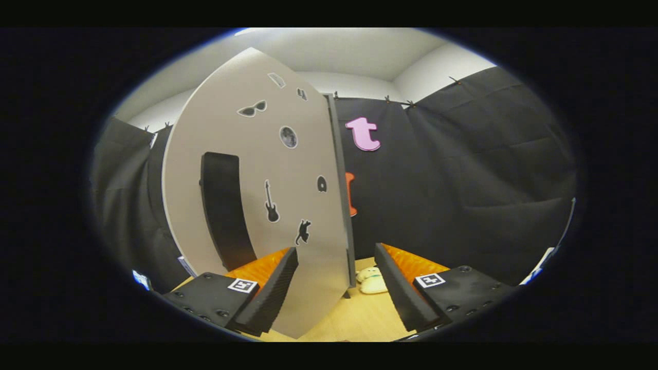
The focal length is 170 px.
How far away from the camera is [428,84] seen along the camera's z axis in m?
1.23

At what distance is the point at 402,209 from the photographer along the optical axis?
2.882ft

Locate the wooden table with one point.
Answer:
(360, 318)

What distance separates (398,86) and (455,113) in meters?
1.56

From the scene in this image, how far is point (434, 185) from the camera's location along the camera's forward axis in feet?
2.83

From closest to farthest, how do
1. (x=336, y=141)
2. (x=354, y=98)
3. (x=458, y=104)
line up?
(x=336, y=141), (x=458, y=104), (x=354, y=98)

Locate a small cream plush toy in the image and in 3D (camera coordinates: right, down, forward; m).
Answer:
[372, 280], at (0.160, 0.421, 0.591)

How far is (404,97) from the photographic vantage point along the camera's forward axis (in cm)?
168.8

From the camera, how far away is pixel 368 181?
848mm

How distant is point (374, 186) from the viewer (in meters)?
0.85

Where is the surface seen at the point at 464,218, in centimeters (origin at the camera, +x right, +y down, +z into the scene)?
(70.0, 16.4, 68.6)

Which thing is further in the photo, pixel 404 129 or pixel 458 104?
pixel 404 129

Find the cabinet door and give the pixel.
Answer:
[257,169]

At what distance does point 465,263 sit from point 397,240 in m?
0.47

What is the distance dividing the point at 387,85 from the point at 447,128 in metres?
1.58

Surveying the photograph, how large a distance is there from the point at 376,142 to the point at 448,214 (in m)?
0.62

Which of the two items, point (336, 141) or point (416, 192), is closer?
point (336, 141)

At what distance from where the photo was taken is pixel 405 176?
0.89 m

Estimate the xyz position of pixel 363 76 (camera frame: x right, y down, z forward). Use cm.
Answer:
(38.9, -172.9, 168.8)

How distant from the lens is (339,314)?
469mm
